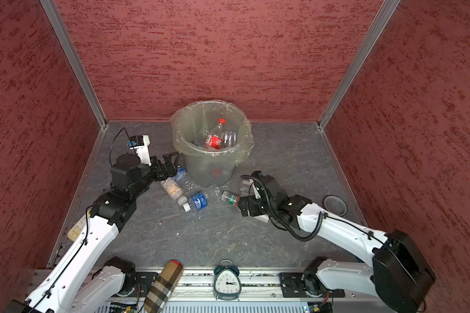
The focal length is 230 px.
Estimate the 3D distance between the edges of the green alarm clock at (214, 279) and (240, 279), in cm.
8.4
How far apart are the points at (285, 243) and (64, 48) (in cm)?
114.8
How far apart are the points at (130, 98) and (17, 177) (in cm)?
60.2
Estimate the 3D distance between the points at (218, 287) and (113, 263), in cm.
32.9
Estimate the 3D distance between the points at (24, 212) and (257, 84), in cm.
102.3
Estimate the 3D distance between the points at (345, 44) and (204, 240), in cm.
96.1
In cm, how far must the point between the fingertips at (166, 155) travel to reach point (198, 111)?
25.0
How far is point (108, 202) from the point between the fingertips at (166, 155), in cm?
26.1
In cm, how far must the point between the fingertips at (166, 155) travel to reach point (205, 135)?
26.5
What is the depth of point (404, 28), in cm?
77.2
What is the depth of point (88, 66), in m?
1.02
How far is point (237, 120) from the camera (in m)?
0.90
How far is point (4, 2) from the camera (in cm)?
65.2
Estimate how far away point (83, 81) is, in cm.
105.1
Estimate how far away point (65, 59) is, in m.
0.95
